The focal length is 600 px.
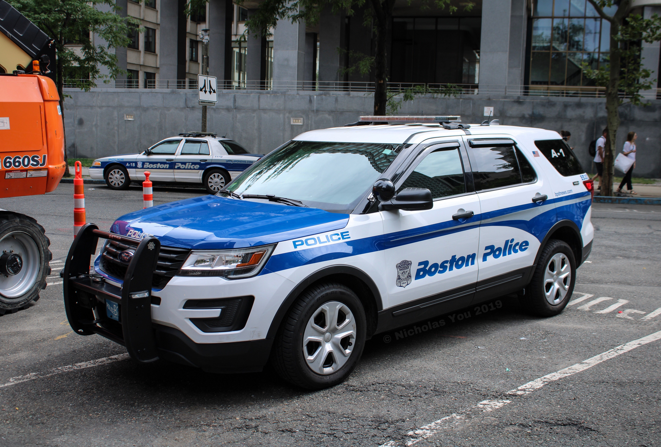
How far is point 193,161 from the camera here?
1767 centimetres

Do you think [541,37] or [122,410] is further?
[541,37]

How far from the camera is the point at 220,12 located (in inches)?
1359

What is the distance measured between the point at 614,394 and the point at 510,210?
182 cm

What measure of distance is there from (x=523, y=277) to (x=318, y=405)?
2.63 meters

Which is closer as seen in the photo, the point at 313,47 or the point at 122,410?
the point at 122,410

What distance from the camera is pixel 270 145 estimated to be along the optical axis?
27781mm

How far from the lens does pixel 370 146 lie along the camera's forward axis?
495 centimetres

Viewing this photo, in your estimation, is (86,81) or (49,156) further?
(86,81)

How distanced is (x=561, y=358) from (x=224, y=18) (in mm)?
33571

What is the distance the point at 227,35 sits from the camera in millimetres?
35031

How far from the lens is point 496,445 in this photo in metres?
3.41

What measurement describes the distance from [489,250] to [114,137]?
27911 millimetres

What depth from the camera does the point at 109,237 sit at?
164 inches

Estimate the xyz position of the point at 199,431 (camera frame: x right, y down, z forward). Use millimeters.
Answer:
(-777, 1236, 3545)

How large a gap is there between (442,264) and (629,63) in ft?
54.6

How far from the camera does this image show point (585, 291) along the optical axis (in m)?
7.16

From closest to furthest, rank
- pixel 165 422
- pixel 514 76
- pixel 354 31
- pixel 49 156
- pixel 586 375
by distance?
pixel 165 422 → pixel 586 375 → pixel 49 156 → pixel 514 76 → pixel 354 31

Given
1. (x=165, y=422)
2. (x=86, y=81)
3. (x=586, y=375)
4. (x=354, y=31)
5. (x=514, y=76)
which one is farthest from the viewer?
(x=354, y=31)

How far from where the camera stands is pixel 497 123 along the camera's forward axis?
6.30 metres

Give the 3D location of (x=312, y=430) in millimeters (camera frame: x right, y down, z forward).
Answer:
(-108, 1236, 3555)

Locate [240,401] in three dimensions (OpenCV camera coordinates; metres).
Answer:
(-0.60, 1.18, 3.98)

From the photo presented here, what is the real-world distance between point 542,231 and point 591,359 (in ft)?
4.47
